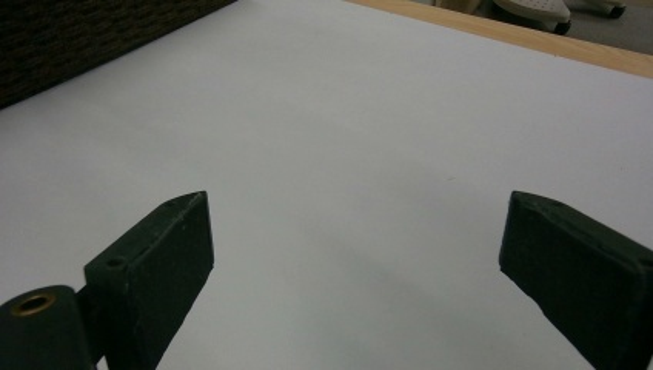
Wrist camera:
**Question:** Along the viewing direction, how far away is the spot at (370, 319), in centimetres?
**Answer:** approx. 18.3 centimetres

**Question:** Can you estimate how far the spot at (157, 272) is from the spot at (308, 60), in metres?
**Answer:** approx. 0.336 metres

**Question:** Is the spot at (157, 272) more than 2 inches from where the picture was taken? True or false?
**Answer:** true

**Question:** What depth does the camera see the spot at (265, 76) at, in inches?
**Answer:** approx. 13.9 inches

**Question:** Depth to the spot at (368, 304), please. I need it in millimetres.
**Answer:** approx. 189 millimetres

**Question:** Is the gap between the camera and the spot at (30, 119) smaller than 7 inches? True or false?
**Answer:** false

